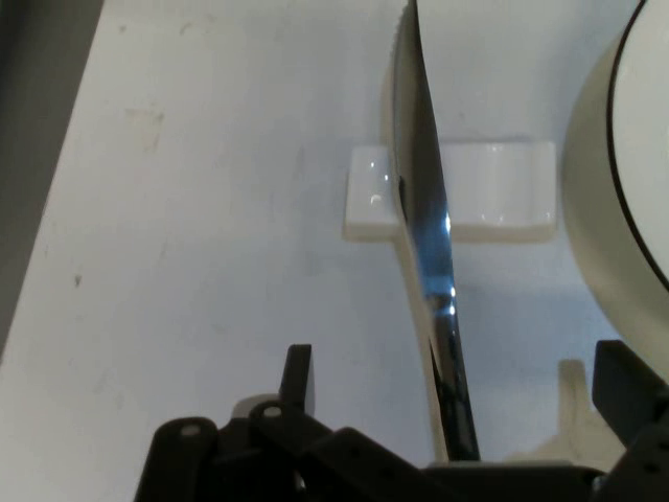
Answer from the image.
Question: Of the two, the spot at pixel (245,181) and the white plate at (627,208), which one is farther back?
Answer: spot at pixel (245,181)

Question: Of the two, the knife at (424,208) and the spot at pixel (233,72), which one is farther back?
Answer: spot at pixel (233,72)

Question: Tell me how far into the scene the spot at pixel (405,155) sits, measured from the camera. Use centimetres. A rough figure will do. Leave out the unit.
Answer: 24

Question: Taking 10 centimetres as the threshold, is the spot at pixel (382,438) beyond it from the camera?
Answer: Yep

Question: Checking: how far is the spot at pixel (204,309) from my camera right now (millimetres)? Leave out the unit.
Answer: 257

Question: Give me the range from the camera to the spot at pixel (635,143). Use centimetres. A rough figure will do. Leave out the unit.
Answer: 22

